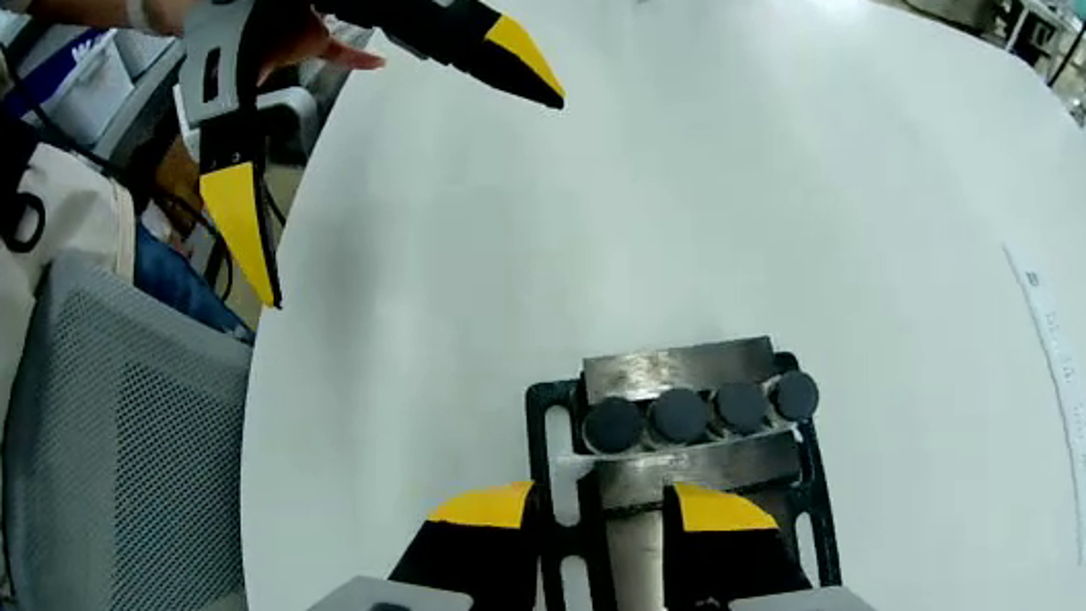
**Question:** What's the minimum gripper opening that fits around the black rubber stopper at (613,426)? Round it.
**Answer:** roughly 2 centimeters

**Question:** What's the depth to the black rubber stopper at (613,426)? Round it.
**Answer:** roughly 14 centimeters

